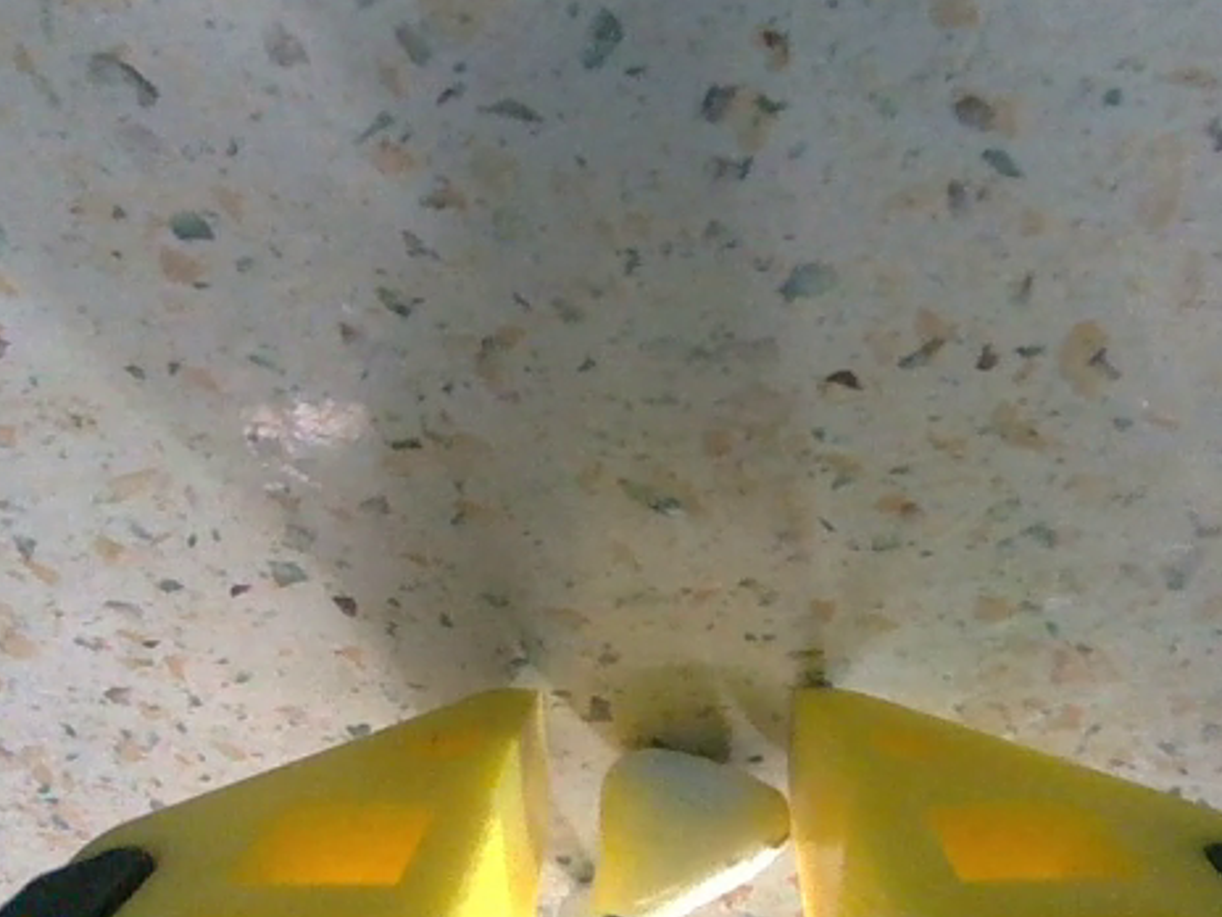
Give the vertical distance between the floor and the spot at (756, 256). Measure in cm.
0.0 cm
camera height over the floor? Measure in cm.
6.2 cm
